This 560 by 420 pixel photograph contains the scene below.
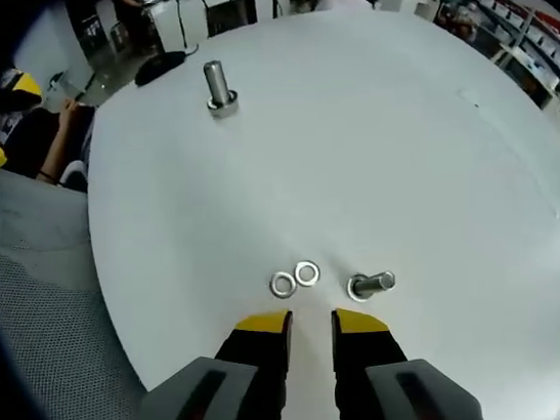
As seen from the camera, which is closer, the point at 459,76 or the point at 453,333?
the point at 453,333

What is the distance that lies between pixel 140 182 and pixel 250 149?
5.06 inches

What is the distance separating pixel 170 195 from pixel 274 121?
0.130 metres

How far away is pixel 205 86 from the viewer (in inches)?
10.40

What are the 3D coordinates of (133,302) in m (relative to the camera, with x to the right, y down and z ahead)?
(-0.136, 0.081, 0.151)

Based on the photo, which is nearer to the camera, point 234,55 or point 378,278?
point 378,278

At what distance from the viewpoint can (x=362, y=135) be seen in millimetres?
201

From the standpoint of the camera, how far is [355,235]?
0.527 feet

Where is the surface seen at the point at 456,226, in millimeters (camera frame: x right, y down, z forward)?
(163, 15, 153)

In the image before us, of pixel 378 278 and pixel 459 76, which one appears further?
pixel 459 76

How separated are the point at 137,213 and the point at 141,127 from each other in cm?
14.2

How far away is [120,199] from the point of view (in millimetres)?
199

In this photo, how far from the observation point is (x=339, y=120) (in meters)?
0.212

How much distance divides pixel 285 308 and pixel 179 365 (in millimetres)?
103

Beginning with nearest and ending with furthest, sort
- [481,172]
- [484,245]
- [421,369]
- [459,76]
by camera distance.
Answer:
1. [421,369]
2. [484,245]
3. [481,172]
4. [459,76]

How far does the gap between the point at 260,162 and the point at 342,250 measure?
0.348 ft

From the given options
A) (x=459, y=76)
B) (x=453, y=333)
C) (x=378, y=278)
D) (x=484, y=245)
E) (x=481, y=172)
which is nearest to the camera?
(x=378, y=278)

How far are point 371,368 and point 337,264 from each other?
10.0 cm

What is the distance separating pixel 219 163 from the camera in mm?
200

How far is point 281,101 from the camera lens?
23.1 cm

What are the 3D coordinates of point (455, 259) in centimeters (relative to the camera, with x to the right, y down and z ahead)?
(15.2, 4.3, 14.1)

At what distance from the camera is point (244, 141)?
209 mm

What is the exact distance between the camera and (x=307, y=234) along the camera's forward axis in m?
0.164
